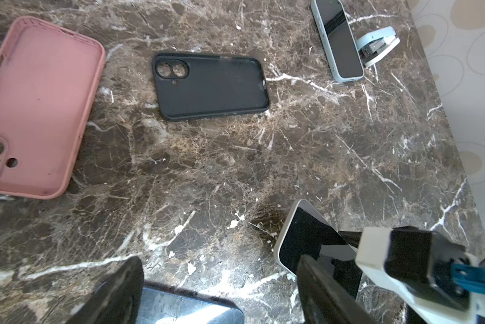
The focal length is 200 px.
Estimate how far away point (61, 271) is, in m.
0.16
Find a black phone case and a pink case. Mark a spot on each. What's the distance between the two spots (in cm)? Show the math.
Black phone case: at (220, 87), depth ≈ 25.1 cm
Pink case: at (30, 110), depth ≈ 17.4 cm
Offset across the image ≈ 17.5 cm
Depth offset = 25.1 - 17.4 = 7.7 cm
Total distance = √(offset across the image² + depth offset²) = √(17.5² + 7.7²) = 19.1 cm
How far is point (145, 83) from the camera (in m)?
0.22
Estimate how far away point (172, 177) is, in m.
0.21
